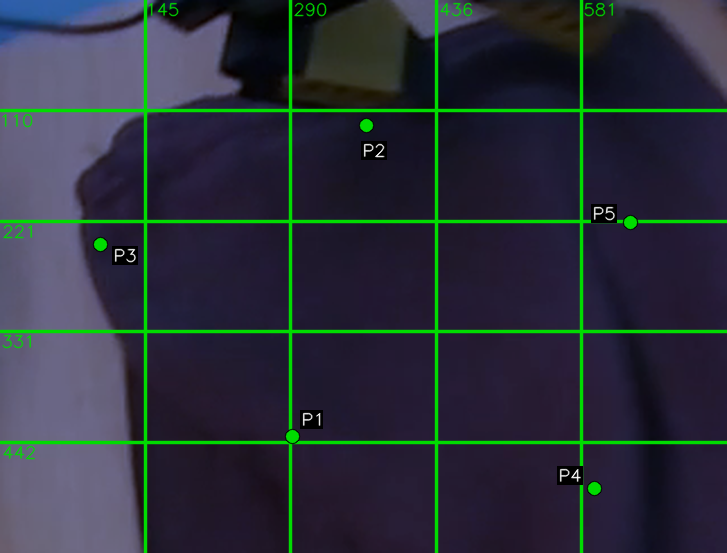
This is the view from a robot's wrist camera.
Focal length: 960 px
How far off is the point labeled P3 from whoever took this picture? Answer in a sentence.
The z-distance from the camera to the point labeled P3 is 12 in.
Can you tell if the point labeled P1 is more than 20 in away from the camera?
No
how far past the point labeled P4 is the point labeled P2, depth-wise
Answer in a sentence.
Relative to the point labeled P4, the point labeled P2 is further back by 4 in.
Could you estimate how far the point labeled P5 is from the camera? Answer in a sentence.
The depth of the point labeled P5 is 11 in.
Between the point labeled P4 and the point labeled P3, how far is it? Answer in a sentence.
Between the point labeled P3 and the point labeled P4, the distance is 7 in.
